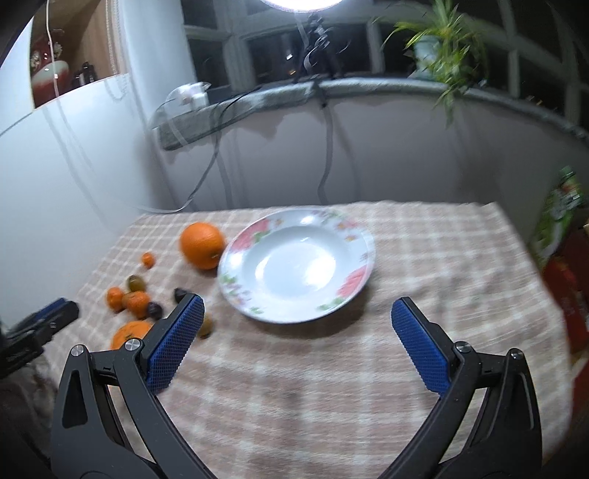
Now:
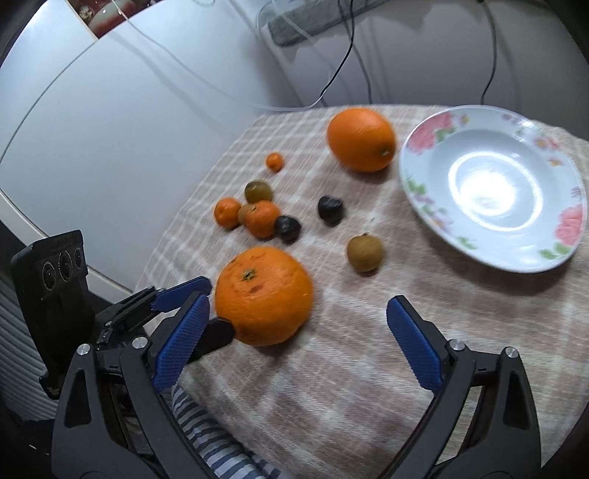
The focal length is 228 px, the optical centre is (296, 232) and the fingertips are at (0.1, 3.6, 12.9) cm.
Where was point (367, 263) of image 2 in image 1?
[204, 330]
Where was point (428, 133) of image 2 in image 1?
[248, 237]
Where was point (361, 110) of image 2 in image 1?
[202, 224]
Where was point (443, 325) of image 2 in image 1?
[250, 362]
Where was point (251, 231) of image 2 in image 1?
[132, 313]
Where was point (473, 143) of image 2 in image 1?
[284, 238]
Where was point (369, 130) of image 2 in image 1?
[203, 241]
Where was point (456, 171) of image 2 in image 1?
[266, 261]
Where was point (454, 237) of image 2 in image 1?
[248, 308]
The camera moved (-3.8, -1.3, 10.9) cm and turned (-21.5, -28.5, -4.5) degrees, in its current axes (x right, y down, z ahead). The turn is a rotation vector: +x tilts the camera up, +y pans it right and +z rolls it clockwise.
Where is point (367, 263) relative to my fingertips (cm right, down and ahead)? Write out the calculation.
Same point in image 1: (204, 330)
Lens distortion: too large to triangulate
Depth ~ 15.8 cm
Right of the camera ~ 5.2 cm
Down from the camera ~ 2.2 cm
From the fingertips = (right, down, depth) - fingertips = (5.2, 2.2, 15.8) - (0.1, 3.6, 12.9) = (5.1, -1.4, 2.9) cm
If I closed now, would that point be between the fingertips? no
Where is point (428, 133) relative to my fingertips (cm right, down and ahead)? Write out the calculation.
Same point in image 1: (248, 237)
Lens distortion: too large to triangulate
Depth ~ 17.7 cm
Right of the camera ~ 12.7 cm
Down from the camera ~ -9.5 cm
From the fingertips = (right, down, depth) - fingertips = (12.7, -9.5, 17.7) - (0.1, 3.6, 12.9) = (12.6, -13.1, 4.8) cm
If I closed now, would that point be between the fingertips? no
